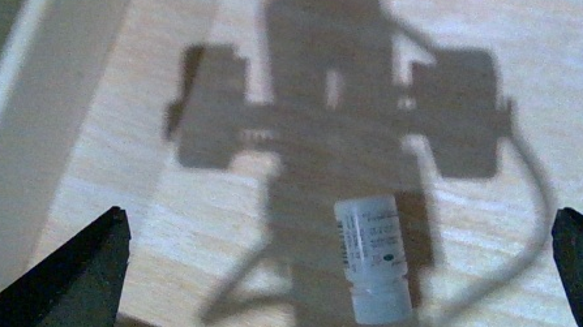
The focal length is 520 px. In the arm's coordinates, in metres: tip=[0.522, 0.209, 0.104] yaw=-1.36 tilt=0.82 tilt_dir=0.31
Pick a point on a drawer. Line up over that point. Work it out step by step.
Drawer: at (211, 73)
Where the gripper would land: (339, 249)
Offset right in the image ≈ -0.071 m
Offset up in the image ≈ 0.095 m
Image right, in the arm's axes = (cos(yaw), sin(yaw)) = (cos(-1.36), sin(-1.36)) = (0.209, -0.978)
Image up, in the arm's axes = (-sin(yaw), cos(yaw)) = (0.978, 0.209)
Move = offset right * image right + offset up * image up = -0.071 * (0.209, -0.978) + 0.095 * (0.978, 0.209) = (0.078, 0.089) m
Target = tip + move = (0.522, 0.209) + (0.078, 0.089) = (0.600, 0.298) m
Length of the move = sqrt(0.078^2 + 0.089^2) = 0.118 m
Lined up before moving (within 0.02 m)? 0.118 >= 0.02, so no
